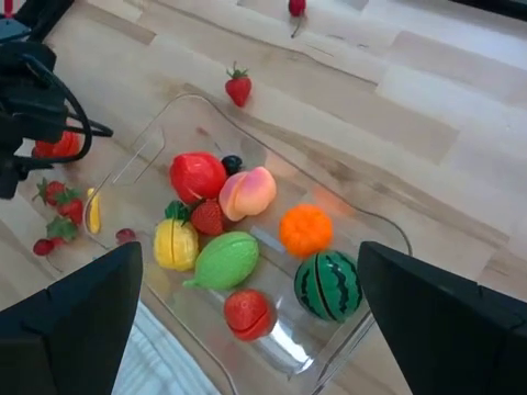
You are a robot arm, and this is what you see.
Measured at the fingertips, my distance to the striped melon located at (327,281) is 21 centimeters.
